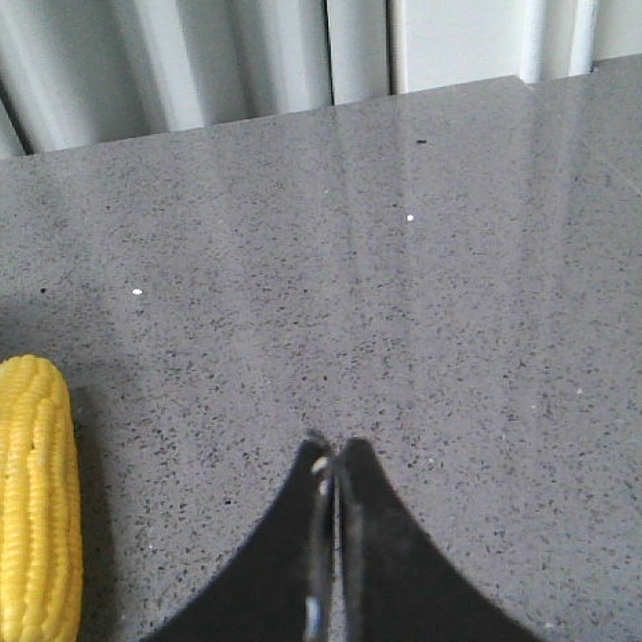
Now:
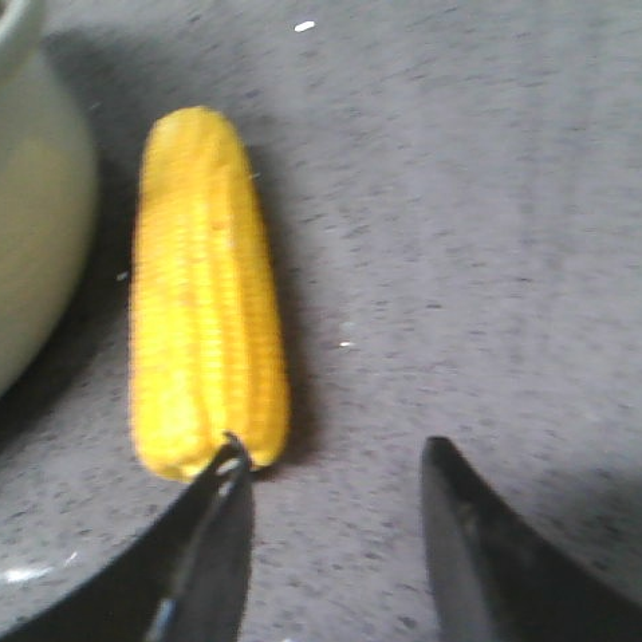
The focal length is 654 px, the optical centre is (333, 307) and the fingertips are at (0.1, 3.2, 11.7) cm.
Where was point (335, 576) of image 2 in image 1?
out of view
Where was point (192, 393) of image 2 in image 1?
out of view
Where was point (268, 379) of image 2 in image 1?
[62, 575]
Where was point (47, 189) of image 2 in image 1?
out of view
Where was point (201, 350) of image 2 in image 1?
out of view
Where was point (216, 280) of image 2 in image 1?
[23, 491]
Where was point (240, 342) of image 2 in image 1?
[38, 542]
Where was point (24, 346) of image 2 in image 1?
out of view
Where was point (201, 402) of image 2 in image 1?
out of view
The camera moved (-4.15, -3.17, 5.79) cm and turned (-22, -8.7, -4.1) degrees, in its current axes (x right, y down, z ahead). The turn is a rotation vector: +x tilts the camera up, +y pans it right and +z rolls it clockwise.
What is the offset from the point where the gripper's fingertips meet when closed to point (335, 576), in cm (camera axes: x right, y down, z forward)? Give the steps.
In image 1: out of view, so can't triangulate
Estimated depth ~ 21.4 cm
Right of the camera = (x - centre x) * depth / focal length = (335 - 333) * 21.4 / 654 = 0.1 cm
Down from the camera = (y - centre y) * depth / focal length = (576 - 307) * 21.4 / 654 = 8.8 cm
From the fingertips = (right, down, depth) - fingertips = (0.1, 8.8, 21.4) - (0.1, 3.2, 11.7) = (0.0, 5.6, 9.7) cm
If I closed now, would that point be between the fingertips? no
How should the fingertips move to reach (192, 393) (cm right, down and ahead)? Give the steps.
In image 1: out of view, so can't triangulate
Estimated depth ~ 20.2 cm
Right of the camera = (x - centre x) * depth / focal length = (192 - 333) * 20.2 / 654 = -4.4 cm
Down from the camera = (y - centre y) * depth / focal length = (393 - 307) * 20.2 / 654 = 2.7 cm
From the fingertips = (right, down, depth) - fingertips = (-4.4, 2.7, 20.2) - (0.1, 3.2, 11.7) = (-4.5, -0.5, 8.5) cm
If I closed now, would that point be between the fingertips? no
